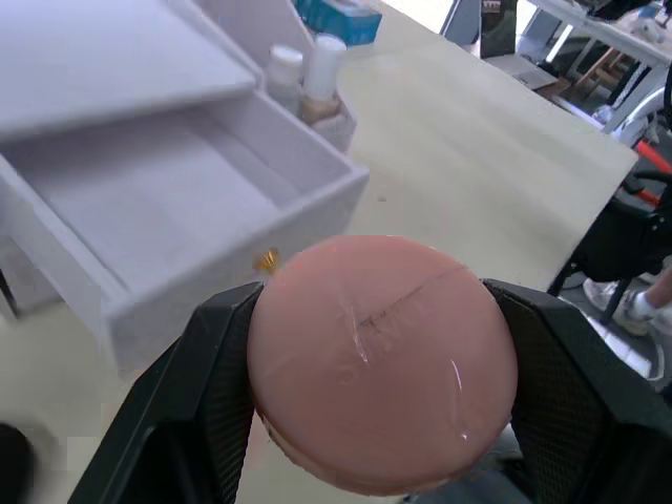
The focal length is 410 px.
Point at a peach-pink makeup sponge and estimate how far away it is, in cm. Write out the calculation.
Pixel: (381, 356)
Edge pixels: (249, 365), (516, 365)
Size in the image = 516 − 249 = 267 px
Actual size ≈ 4.9 cm
Distance from the camera = focal length × actual size / size in the image = 410 × 4.9 / 267 = 7.5 cm
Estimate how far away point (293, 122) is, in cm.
22.7
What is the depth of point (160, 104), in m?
0.203
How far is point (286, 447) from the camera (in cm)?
6.8
